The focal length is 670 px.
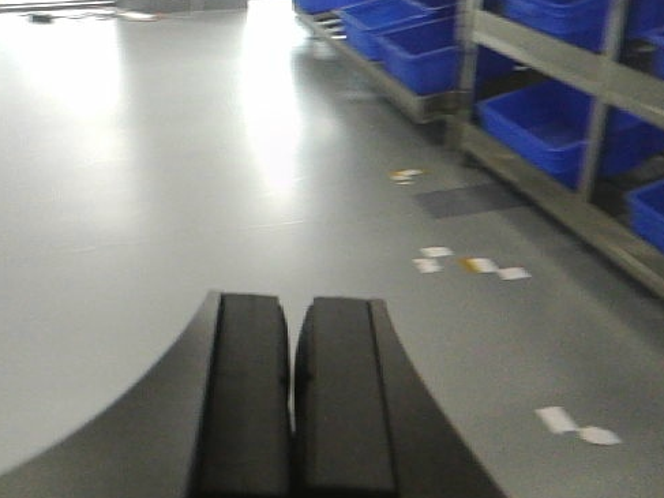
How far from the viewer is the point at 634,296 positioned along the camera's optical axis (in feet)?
5.84

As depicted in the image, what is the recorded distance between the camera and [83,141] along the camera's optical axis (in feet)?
8.60

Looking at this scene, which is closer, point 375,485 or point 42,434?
point 375,485

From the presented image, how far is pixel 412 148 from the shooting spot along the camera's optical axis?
2.51 meters

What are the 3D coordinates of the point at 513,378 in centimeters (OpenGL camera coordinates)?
(39.0, -27.8, -153.5)

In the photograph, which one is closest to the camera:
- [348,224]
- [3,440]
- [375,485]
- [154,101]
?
[375,485]

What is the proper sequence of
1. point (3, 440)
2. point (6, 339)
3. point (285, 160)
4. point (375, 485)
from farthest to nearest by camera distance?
point (285, 160) > point (6, 339) > point (3, 440) > point (375, 485)

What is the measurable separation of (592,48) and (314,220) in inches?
35.73

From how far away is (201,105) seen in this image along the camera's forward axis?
2.94 m

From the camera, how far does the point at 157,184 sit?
7.531 ft

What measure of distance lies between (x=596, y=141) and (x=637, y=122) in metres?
0.28

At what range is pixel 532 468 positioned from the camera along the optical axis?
1.34 m

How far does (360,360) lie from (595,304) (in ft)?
5.82

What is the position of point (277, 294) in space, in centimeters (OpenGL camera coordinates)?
(-14.4, -11.8, -177.2)

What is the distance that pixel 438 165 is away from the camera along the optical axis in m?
2.39

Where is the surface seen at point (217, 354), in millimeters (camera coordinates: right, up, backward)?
(-17, -16, -102)

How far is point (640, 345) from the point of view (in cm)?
162.6

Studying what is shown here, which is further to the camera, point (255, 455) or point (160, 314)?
point (160, 314)

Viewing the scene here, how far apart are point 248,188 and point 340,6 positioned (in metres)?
1.75

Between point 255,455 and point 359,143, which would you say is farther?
point 359,143

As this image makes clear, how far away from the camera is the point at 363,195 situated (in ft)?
7.27

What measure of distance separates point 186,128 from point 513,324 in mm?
1605

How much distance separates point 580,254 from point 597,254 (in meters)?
0.05
